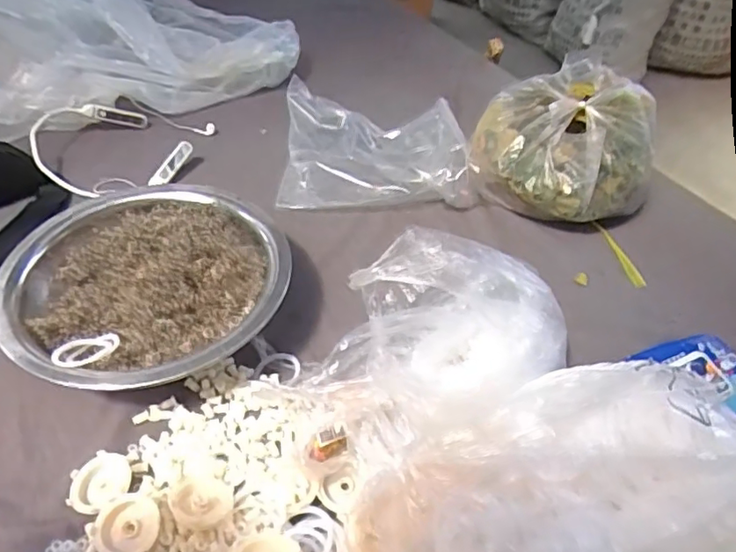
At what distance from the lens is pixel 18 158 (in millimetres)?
791

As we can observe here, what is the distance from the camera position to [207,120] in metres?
0.962

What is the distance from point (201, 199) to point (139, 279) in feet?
0.433

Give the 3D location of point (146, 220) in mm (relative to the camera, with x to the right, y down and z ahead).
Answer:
(-272, -68, 711)

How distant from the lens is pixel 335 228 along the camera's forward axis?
33.46 inches

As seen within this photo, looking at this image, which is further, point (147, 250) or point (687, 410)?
point (147, 250)

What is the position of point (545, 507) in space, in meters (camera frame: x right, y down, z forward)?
(0.130, 0.169, 0.424)

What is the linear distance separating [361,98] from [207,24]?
358 mm

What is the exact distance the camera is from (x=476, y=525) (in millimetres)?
428

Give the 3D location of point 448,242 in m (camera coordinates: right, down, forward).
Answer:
(0.085, -0.036, 0.616)

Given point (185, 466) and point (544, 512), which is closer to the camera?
point (544, 512)

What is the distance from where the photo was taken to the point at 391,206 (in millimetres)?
867

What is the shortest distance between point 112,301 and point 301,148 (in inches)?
14.60

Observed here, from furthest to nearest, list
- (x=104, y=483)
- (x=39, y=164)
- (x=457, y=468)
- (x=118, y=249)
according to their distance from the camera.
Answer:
1. (x=39, y=164)
2. (x=118, y=249)
3. (x=104, y=483)
4. (x=457, y=468)

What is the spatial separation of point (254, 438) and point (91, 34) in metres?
0.844

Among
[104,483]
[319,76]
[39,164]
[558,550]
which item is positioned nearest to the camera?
[558,550]

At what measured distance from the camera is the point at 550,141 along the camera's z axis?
84.5 cm

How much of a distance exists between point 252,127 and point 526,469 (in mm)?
746

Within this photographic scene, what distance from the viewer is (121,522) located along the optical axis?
1.655 feet

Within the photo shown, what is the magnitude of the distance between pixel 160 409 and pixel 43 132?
0.546 meters

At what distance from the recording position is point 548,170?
0.832 m

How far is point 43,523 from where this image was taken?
1.661ft

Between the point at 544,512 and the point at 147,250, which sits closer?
the point at 544,512
